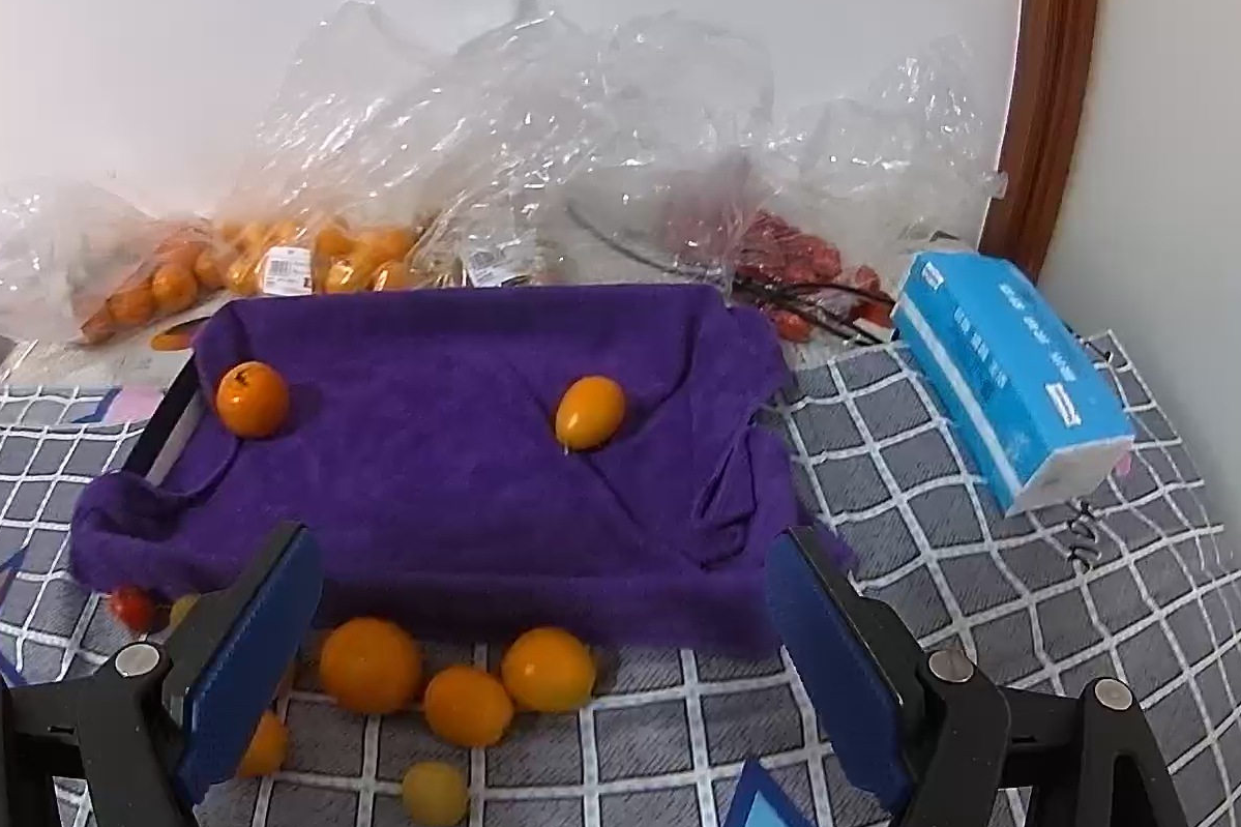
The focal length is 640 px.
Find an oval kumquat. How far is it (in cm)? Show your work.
Position in the image: (590, 410)
Endpoints: (567, 449), (611, 379)
Size in pixels = √((611 - 567)² + (449 - 379)²) = 83 px
Actual size ≈ 4.1 cm
Depth = focal length · actual size / size in pixels = 640 · 4.1 / 83 = 31.6 cm
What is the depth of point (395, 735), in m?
0.213
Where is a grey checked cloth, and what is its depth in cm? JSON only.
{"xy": [1051, 589], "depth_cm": 21.4}
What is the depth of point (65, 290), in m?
0.362
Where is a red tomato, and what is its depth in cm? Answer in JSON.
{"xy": [131, 607], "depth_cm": 23.8}
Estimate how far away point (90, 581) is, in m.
0.256
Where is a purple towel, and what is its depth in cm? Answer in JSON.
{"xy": [471, 475], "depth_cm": 31.4}
